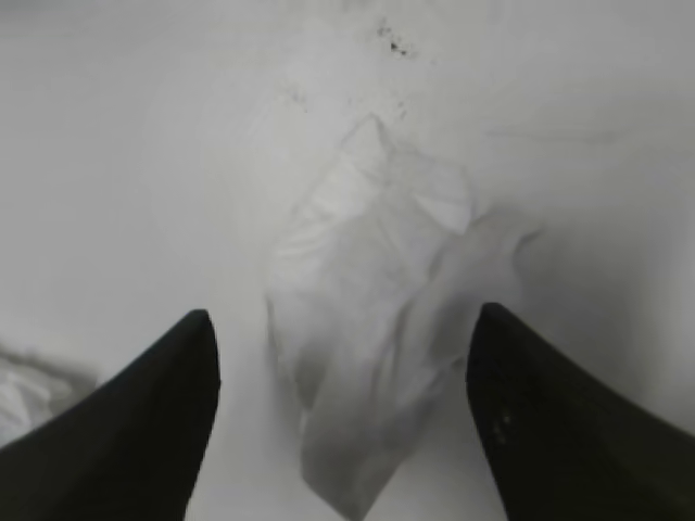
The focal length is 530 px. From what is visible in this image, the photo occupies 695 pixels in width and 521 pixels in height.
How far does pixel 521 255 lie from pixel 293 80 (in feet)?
0.26

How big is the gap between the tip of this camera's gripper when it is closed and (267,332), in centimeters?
4.2

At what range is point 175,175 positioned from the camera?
152 millimetres

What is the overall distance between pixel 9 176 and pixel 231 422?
9.8 centimetres

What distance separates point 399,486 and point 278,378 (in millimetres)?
48

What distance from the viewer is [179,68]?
5.82 inches

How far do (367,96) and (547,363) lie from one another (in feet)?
0.28

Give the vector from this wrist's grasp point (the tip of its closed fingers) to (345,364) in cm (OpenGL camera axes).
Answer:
(0.0, -0.8, -2.5)

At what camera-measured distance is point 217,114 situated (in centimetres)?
14.9

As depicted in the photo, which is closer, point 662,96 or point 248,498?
point 662,96

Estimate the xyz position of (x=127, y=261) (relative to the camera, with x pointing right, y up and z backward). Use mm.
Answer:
(-65, -6, -157)

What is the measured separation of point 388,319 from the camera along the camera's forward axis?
0.15 meters

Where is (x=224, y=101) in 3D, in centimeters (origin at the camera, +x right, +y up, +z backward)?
(-3.5, 3.9, -14.8)

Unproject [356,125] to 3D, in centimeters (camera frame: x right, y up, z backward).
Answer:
(0.2, 3.1, -14.5)

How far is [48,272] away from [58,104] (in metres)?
0.05

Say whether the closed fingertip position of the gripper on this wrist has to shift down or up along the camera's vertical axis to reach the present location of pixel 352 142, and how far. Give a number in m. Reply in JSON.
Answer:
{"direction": "up", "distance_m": 0.052}

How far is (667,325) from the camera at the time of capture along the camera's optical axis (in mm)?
144

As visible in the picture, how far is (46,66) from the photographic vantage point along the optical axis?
0.15 metres

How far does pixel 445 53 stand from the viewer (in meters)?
0.14

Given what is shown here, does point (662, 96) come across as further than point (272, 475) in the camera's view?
No

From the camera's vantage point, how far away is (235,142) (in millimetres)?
149

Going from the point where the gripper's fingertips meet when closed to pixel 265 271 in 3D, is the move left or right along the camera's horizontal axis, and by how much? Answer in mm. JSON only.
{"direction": "left", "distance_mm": 23}

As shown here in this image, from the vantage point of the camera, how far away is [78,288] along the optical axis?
0.526 ft

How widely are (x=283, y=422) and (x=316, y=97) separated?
95 millimetres
